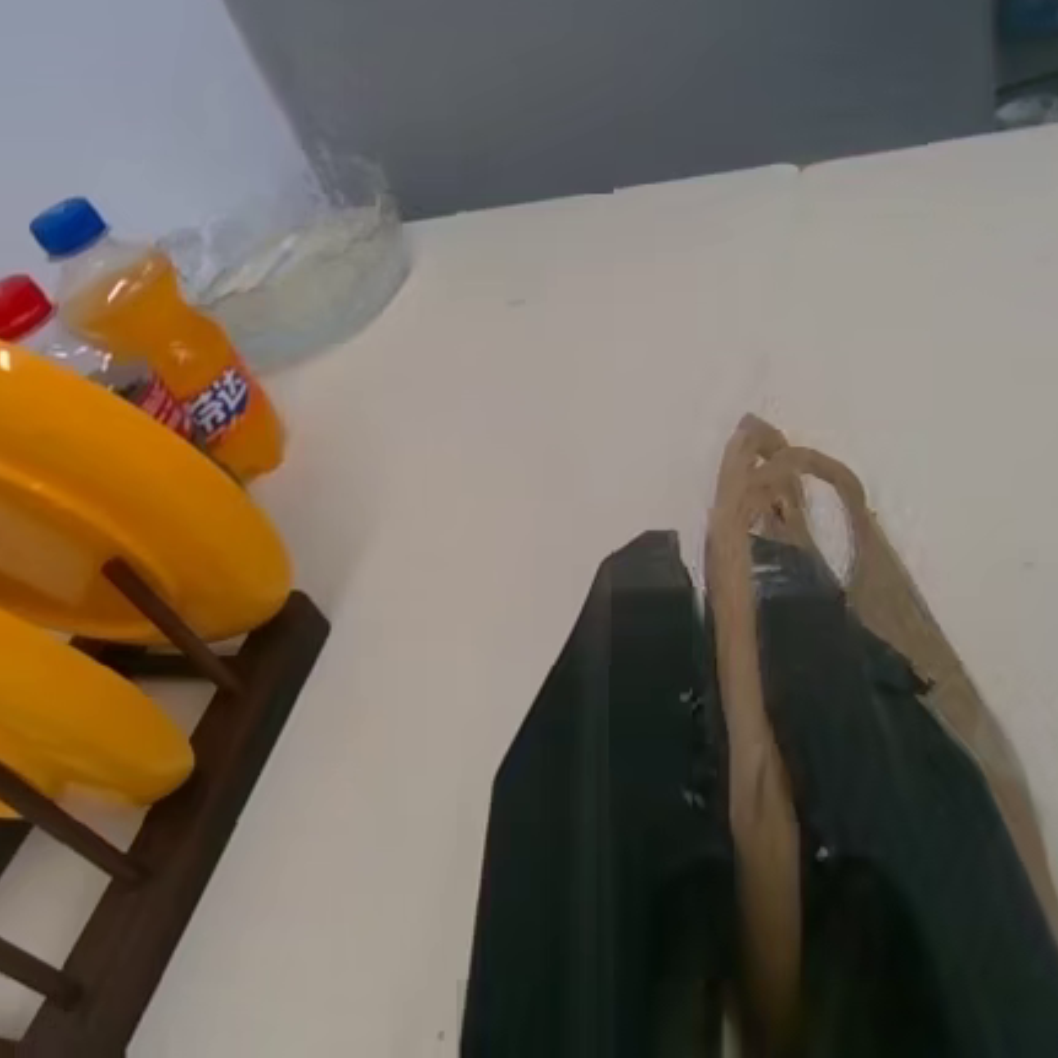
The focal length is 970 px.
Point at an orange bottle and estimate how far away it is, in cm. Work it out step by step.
Pixel: (119, 298)
Endpoints: (34, 219), (283, 439)
Span in pixels = sqrt((283 - 34)^2 + (439 - 219)^2) = 332 px
Real span ≈ 15.2 cm
Distance from the camera = focal length * real span / span in pixels = 970 * 15.2 / 332 = 44.4 cm
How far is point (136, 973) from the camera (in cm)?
30.3
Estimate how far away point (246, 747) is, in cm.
35.2
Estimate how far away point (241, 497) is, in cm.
30.9
